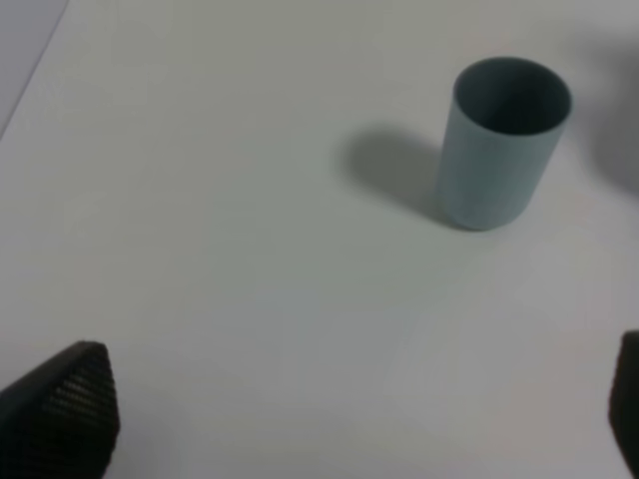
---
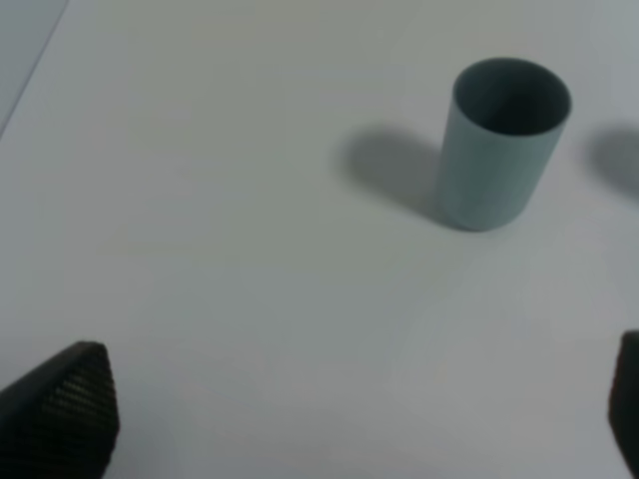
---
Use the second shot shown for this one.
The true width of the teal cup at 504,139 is 6 cm.
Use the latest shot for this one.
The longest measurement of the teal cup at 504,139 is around 11 cm.
